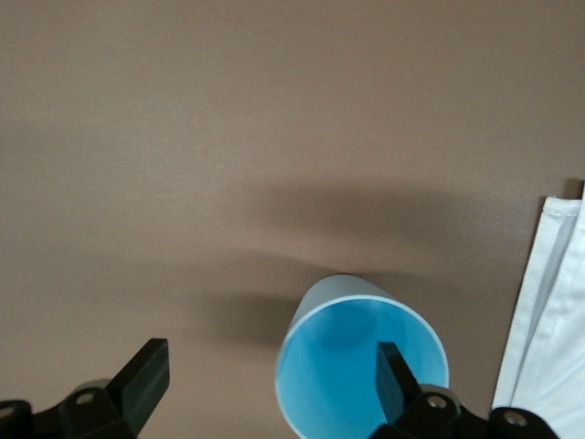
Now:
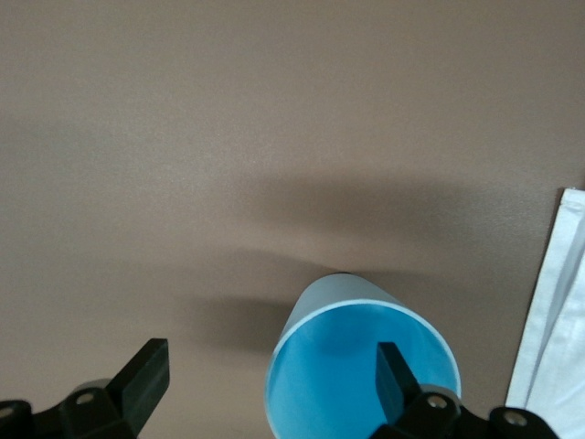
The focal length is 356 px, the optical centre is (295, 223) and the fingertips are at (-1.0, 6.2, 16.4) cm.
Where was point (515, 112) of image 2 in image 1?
[501, 126]
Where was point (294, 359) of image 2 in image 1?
[300, 354]
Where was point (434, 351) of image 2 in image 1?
[428, 347]
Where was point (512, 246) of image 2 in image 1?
[499, 249]
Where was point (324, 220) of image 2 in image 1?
[327, 225]
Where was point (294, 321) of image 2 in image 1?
[302, 314]
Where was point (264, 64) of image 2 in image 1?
[272, 83]
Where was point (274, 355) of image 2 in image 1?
[282, 349]
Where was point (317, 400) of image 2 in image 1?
[322, 388]
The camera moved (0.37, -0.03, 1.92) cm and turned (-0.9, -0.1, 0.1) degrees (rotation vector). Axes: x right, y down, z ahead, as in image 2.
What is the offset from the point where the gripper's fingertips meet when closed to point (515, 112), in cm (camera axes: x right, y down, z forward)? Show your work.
Same point in image 1: (501, 126)
Lens distortion: small, but the shift is too small to rely on once the turn is undone
Depth ≈ 20.4 cm
Right of the camera ≈ 12.8 cm
Down from the camera ≈ -6.5 cm
From the fingertips = (right, down, depth) − fingertips = (12.8, -6.5, 20.4) − (-1.0, 6.2, 16.4) = (13.8, -12.7, 4.0) cm
Is that point where the fingertips would close? no
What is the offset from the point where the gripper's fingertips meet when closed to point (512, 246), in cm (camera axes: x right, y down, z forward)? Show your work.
Same point in image 1: (499, 249)
Lens distortion: small
Without the rotation = (499, 249) rotated by (0.9, 0.1, -0.1) degrees = (500, 243)
Disparity in x = 500 − 512 = -12 px
Pixels from centre = 500 − 295 = 205 px
Depth = (focal length × move right − pixels from centre × move ahead) / disparity = (356 × 0.37 − 205 × 1.92) / (-12) = (131.72 − 393.6) / (-12) = -261.88 / (-12) = 21.8 cm
Right of the camera ≈ 13.5 cm
Down from the camera ≈ 1.4 cm
From the fingertips = (right, down, depth) − fingertips = (13.5, 1.4, 21.8) − (-1.0, 6.2, 16.4) = (14.5, -4.8, 5.4) cm
Is that point where the fingertips would close? no
